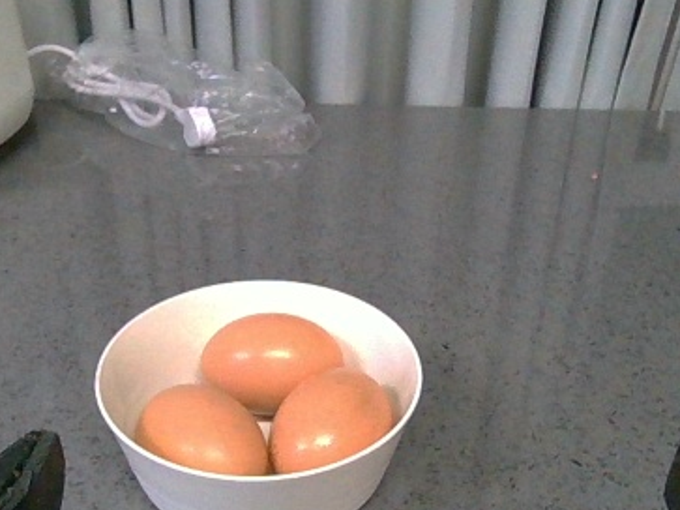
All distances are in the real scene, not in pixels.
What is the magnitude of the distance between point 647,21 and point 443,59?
0.191m

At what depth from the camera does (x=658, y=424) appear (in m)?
0.326

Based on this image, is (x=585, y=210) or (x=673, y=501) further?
(x=585, y=210)

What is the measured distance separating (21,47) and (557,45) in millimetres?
482

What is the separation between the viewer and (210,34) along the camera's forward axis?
0.699 meters

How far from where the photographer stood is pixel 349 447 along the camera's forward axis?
0.800ft

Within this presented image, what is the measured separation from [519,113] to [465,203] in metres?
0.239

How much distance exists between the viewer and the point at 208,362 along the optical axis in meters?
0.298

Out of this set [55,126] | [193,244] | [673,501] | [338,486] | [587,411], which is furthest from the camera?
[55,126]

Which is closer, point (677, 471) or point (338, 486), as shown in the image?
point (677, 471)

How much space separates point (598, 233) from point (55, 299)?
0.342 metres

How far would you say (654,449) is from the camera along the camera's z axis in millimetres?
312

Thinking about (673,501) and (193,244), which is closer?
(673,501)

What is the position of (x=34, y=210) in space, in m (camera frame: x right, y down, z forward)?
(-0.208, -0.030, 0.497)

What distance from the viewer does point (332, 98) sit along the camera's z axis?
74.9 cm

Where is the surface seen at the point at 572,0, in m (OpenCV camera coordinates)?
(0.211, -0.231, 0.704)

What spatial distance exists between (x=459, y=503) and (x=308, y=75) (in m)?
0.551

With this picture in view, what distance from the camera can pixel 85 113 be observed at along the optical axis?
692 mm

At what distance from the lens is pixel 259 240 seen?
472mm

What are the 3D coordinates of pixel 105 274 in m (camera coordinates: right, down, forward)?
(-0.135, 0.011, 0.423)

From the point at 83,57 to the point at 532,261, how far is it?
0.446 meters

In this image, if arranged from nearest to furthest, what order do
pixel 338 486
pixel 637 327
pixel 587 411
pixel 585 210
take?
pixel 338 486
pixel 587 411
pixel 637 327
pixel 585 210

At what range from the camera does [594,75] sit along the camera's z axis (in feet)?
2.439
